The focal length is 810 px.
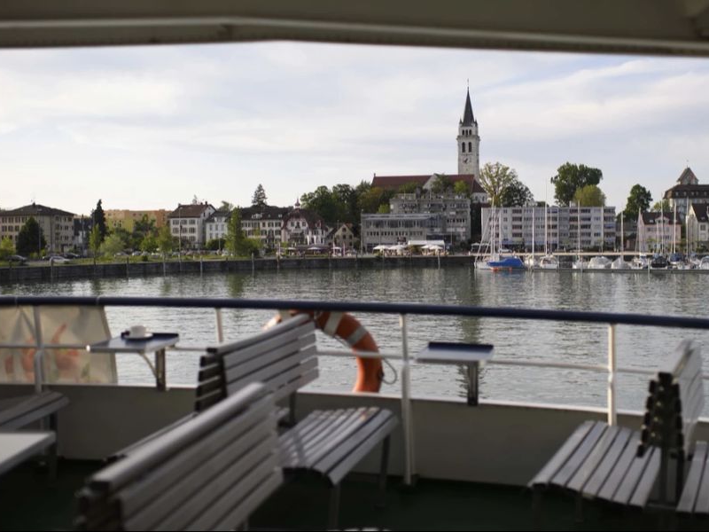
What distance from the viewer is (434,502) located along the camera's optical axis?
3476 mm

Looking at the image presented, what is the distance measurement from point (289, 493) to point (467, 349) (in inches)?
39.5

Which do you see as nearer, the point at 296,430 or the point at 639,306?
the point at 296,430

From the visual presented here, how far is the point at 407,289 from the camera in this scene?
6480cm

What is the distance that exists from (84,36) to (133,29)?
0.24 m

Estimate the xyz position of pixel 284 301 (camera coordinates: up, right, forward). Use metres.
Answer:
(-0.17, -0.34, 3.90)

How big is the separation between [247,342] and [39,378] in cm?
174

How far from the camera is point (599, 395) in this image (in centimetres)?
2023

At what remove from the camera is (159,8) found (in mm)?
3062

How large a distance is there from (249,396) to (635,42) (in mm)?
2161

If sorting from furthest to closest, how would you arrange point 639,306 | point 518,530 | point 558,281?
point 558,281 → point 639,306 → point 518,530

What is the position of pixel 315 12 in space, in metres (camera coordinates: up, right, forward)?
(0.95, -0.15, 3.06)

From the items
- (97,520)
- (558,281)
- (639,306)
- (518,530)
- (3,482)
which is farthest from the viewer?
(558,281)

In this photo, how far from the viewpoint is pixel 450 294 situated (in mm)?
59516

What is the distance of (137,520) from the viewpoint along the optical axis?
4.85ft

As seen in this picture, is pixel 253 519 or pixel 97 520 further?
pixel 253 519

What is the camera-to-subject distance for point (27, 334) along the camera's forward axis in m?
4.20

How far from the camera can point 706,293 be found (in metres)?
57.5

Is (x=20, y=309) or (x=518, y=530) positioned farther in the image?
(x=20, y=309)

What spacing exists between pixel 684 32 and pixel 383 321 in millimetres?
34903

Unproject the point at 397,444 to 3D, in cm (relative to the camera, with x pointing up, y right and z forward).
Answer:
(-83, 20, 376)

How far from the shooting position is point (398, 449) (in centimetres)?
375

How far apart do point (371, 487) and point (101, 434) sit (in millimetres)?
1437
